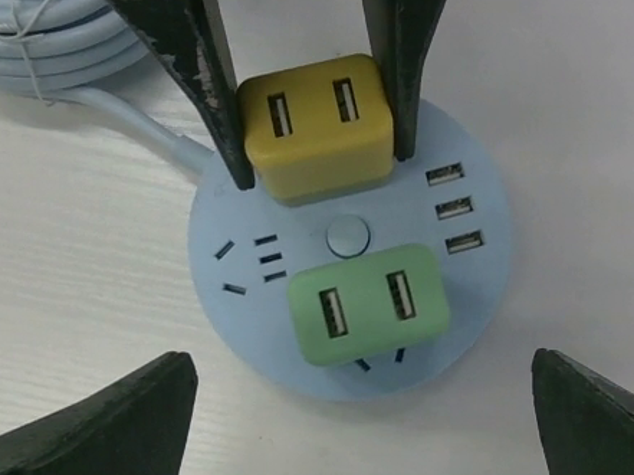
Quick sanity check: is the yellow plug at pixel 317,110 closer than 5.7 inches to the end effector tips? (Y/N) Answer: Y
